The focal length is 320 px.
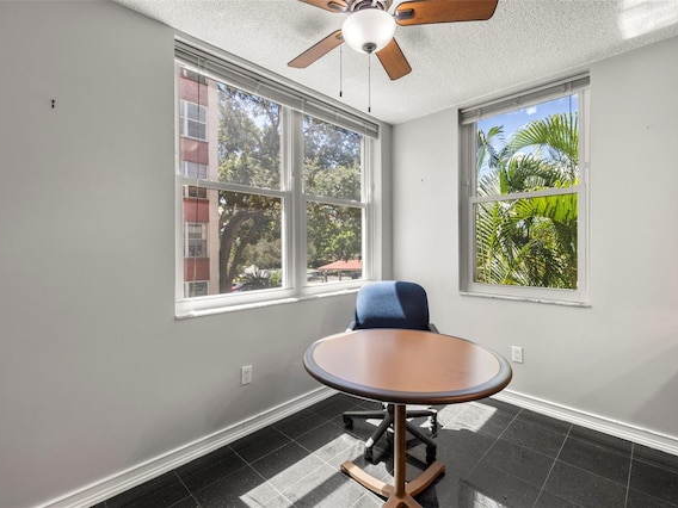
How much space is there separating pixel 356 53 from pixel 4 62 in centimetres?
174

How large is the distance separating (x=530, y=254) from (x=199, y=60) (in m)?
2.75

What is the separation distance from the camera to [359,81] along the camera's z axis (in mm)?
2420

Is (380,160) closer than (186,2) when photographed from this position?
No

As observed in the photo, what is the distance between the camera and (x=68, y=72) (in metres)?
1.53

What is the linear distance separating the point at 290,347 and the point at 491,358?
1.43 meters

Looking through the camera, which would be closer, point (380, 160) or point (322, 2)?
point (322, 2)

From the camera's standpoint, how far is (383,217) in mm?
3273

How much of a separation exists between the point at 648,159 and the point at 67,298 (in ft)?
10.9

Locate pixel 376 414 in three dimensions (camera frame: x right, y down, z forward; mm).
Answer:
(252, 1074, 2140)

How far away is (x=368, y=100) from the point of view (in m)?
2.75

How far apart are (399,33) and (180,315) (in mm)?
2093

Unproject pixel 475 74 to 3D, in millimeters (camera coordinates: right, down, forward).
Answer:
(994, -1305, 2314)

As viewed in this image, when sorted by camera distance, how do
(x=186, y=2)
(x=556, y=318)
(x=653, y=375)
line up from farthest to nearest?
(x=556, y=318), (x=653, y=375), (x=186, y=2)

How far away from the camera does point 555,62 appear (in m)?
2.15

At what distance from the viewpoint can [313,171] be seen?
2.73 m

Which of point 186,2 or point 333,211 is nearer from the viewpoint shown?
point 186,2

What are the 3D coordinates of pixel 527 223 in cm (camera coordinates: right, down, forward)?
(153, -25, 257)

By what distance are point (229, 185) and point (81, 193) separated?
815mm

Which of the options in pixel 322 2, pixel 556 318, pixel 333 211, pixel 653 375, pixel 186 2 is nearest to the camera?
pixel 322 2

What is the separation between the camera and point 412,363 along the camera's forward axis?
144 cm

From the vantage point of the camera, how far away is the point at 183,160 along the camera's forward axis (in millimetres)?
2009

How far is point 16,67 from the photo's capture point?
4.61ft
